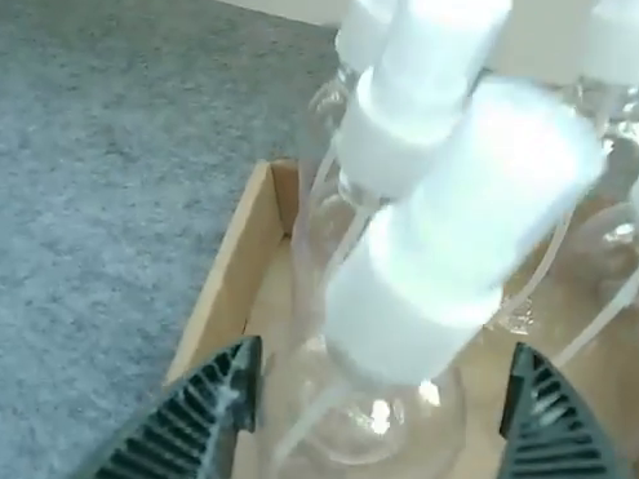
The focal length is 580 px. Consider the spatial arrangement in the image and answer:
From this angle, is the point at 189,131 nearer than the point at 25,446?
No

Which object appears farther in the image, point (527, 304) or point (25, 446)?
point (527, 304)

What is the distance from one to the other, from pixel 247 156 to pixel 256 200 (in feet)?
0.312

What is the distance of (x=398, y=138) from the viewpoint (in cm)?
11.7

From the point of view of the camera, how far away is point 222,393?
0.107m

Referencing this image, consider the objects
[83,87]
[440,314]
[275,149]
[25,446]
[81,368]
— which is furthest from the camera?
[83,87]

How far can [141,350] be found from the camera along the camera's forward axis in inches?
8.76

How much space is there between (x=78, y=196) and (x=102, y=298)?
0.070 metres

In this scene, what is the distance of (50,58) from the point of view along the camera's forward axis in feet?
1.251

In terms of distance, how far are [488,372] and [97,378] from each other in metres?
0.144

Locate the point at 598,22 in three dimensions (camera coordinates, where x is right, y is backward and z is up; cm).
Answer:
(7.6, -15.8, 5.9)

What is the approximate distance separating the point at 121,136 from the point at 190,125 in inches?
1.47

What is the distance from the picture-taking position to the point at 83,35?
1.335ft

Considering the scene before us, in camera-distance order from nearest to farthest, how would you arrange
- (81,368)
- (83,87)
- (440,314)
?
(440,314)
(81,368)
(83,87)

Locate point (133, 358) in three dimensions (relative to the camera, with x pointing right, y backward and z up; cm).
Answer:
(-7.0, -22.0, -4.5)

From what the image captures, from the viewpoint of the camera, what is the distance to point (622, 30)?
15.2 centimetres

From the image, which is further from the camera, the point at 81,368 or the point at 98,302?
the point at 98,302

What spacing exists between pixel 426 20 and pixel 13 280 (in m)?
0.214

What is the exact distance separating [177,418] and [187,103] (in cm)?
27.7

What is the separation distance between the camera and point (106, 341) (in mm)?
225

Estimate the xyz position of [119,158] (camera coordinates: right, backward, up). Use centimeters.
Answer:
(-10.5, -30.7, 4.3)

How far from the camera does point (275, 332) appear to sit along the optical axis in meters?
0.226

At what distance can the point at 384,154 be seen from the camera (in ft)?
0.394
